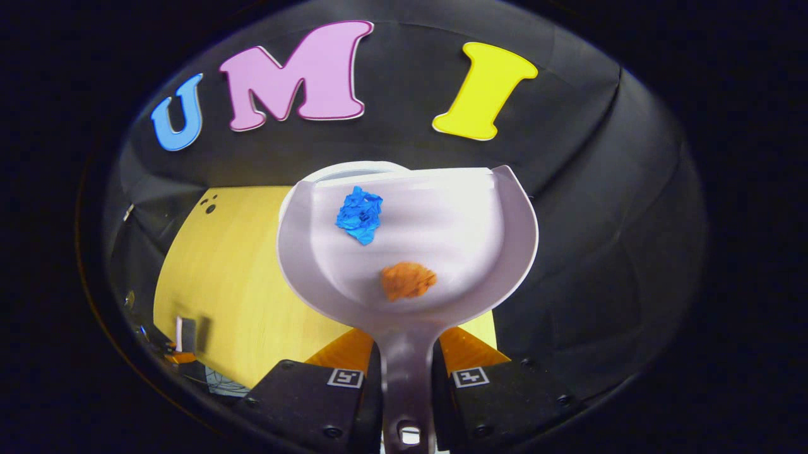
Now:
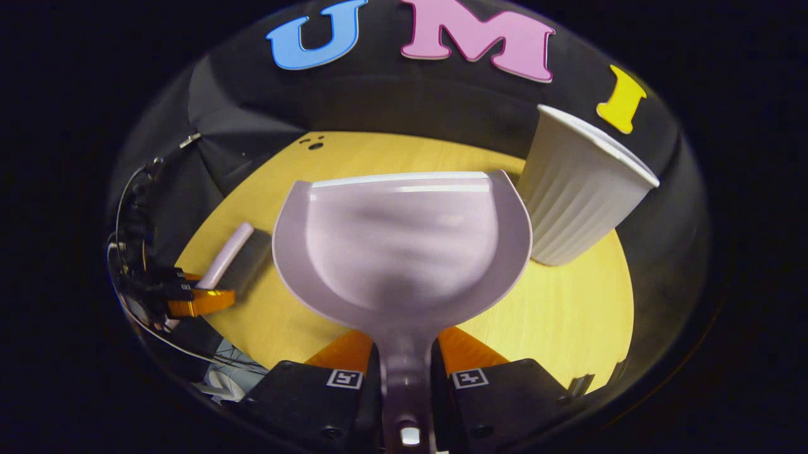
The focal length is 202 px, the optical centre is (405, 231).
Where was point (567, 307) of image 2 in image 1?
hidden
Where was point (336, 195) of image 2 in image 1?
moved
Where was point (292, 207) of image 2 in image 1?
moved
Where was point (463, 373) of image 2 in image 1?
on the gripper
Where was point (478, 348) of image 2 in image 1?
on the gripper
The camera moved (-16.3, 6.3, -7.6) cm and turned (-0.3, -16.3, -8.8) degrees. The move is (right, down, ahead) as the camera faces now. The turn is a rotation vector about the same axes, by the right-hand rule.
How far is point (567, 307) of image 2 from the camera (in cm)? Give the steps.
Match in image 1: hidden, so can't triangulate
Depth by eye ≈ 21.9 cm
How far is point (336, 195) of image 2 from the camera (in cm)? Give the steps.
Match in image 1: it moved, so can't triangulate
Depth by eye ≈ 17.8 cm
